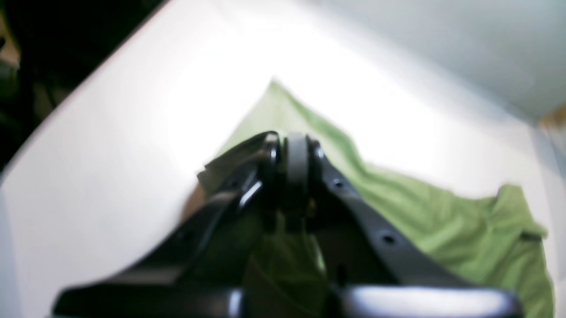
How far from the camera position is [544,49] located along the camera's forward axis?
1.688 ft

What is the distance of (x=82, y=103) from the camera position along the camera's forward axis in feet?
1.10

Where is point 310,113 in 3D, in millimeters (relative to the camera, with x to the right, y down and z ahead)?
(41, -87, 431)

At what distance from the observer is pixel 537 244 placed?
1.509ft

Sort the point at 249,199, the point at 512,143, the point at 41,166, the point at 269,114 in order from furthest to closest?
the point at 512,143
the point at 269,114
the point at 41,166
the point at 249,199

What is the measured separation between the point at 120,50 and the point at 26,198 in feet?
0.85

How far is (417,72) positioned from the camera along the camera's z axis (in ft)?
1.91

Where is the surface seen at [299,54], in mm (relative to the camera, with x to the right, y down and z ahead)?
(24, -222, 500)

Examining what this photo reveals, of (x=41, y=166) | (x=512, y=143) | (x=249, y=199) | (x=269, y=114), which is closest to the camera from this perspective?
(x=249, y=199)

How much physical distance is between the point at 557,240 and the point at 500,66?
40.1 centimetres

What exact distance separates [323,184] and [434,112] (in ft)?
1.82

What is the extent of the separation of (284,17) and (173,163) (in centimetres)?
43.3

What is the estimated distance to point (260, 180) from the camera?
0.09 metres

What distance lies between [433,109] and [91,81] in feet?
2.12

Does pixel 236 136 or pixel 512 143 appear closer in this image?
pixel 236 136

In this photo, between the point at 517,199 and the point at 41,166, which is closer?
the point at 41,166

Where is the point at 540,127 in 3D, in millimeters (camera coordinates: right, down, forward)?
(671, -91, 627)

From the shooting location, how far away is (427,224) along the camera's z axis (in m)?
0.40

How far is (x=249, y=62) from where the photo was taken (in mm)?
455

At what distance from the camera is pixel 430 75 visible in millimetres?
592

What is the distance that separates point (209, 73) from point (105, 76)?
0.16m

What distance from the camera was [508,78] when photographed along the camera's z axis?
1.909 ft
